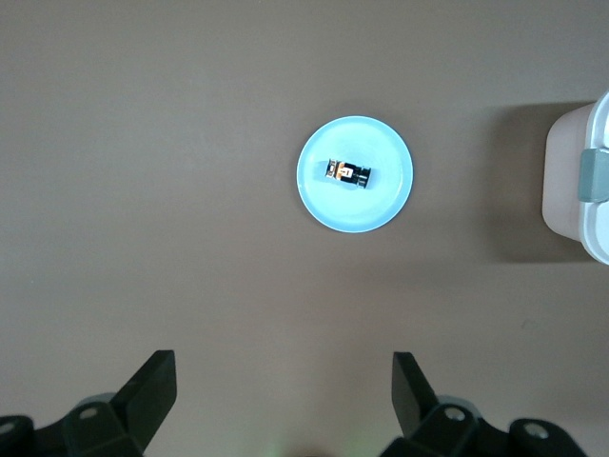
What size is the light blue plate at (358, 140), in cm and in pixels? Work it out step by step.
True size ~ 18.5 cm
Edges: (354, 116), (354, 231)
Size in pixels = 231 - 116 = 115 px
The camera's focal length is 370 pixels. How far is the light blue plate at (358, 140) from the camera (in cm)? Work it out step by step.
Depth = focal length * true size / size in pixels = 370 * 18.5 / 115 = 59.5 cm
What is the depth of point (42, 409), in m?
0.71
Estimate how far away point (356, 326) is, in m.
0.65
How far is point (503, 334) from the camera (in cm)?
64.4
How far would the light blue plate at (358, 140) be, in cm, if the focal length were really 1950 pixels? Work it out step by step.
Depth = focal length * true size / size in pixels = 1950 * 18.5 / 115 = 313.7 cm
